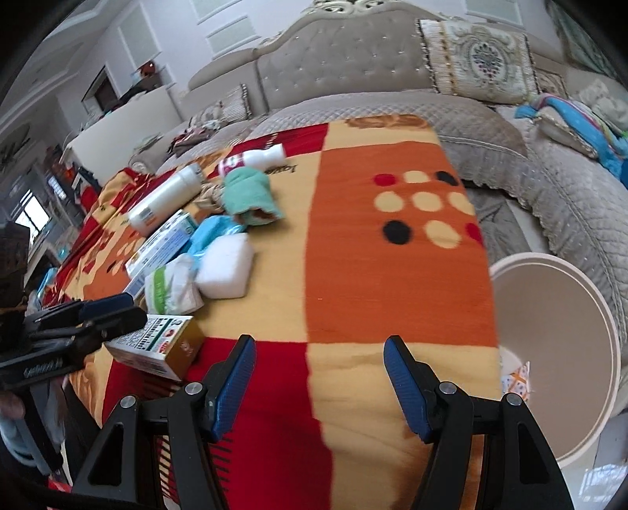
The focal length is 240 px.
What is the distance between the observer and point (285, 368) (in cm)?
15.9

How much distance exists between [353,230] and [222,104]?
1810 millimetres

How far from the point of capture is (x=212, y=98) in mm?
1413

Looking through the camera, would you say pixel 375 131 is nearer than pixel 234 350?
No

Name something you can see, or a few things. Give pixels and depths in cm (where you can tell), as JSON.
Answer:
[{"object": "small pink-labelled bottle", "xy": [255, 157], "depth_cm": 34.1}, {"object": "patterned blanket", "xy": [392, 274], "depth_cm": 18.3}, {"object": "printed carton", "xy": [157, 343], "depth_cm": 15.7}, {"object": "beige trash bin", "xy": [557, 345]}, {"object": "grey quilted sofa", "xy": [569, 204]}, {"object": "white block", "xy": [227, 266], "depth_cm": 19.9}]

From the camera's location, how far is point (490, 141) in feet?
2.218

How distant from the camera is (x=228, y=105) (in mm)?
1337

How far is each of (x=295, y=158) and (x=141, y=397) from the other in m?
0.405

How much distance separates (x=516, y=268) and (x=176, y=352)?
0.374 meters

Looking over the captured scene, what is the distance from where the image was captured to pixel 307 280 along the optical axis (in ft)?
0.666

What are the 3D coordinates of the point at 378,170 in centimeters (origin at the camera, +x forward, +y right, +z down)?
(28.4, 8.1, -14.0)

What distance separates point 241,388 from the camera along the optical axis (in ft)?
0.298

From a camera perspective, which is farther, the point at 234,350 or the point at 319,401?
the point at 319,401

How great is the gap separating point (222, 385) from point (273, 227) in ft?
0.690

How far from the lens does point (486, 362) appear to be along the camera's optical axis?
12.3 centimetres

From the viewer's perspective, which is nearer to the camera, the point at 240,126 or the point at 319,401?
the point at 319,401

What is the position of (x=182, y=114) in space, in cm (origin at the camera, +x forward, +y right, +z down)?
(162.8, -125.3, -153.9)

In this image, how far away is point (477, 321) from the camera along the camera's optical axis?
141mm
